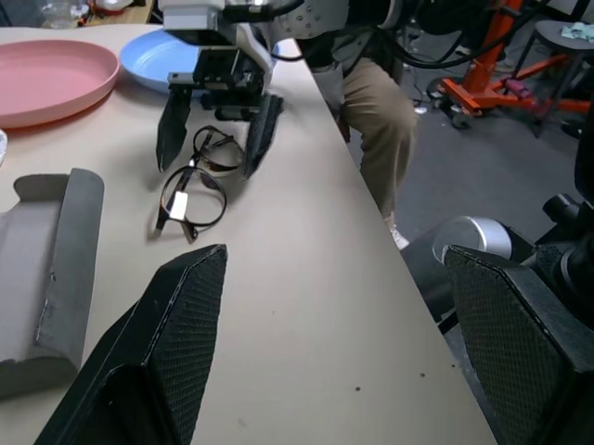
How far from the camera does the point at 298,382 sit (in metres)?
0.19

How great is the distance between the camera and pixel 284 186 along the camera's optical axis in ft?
0.99

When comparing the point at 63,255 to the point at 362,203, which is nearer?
the point at 63,255

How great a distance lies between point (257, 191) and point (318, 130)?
4.61 inches

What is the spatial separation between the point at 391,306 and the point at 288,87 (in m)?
0.31

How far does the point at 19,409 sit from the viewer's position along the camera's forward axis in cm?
17.7

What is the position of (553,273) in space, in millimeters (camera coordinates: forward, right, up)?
(334, 237, -47)

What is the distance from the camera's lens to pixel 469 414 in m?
0.18

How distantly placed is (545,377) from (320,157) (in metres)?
0.29

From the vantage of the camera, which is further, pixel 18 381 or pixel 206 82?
pixel 206 82

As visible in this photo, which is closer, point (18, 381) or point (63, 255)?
point (18, 381)

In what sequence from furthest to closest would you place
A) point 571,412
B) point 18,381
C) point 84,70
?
point 84,70 > point 18,381 > point 571,412

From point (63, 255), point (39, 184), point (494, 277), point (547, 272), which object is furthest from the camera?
point (547, 272)

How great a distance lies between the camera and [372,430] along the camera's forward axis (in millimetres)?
174

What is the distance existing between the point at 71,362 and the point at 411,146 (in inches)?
38.07

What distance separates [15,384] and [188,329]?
0.17 meters

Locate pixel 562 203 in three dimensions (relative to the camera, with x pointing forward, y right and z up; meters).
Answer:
(0.545, 0.402, 0.030)

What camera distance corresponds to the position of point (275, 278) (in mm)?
237

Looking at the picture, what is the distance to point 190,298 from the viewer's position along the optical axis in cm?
7.6

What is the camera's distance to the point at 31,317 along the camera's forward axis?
0.21 meters

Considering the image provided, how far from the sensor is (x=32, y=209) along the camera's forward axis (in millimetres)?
272

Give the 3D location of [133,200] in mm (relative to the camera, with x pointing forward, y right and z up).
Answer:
(284, -128, 18)

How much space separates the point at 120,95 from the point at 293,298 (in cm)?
32.8
